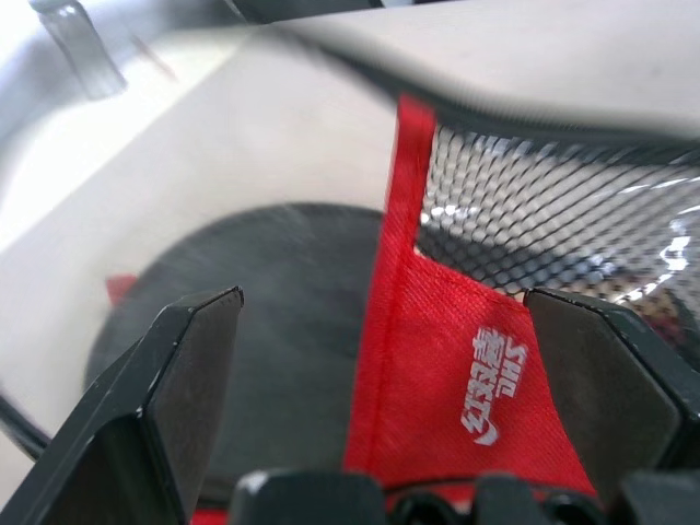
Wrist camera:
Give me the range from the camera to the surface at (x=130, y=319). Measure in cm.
25.3 cm
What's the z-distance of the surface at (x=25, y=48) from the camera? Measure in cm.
50.0 cm
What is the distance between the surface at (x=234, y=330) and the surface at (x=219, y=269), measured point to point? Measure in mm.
177 mm
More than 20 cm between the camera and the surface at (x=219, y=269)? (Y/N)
Y
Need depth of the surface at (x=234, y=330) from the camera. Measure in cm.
10.0 cm
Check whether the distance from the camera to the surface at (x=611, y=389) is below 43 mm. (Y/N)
N
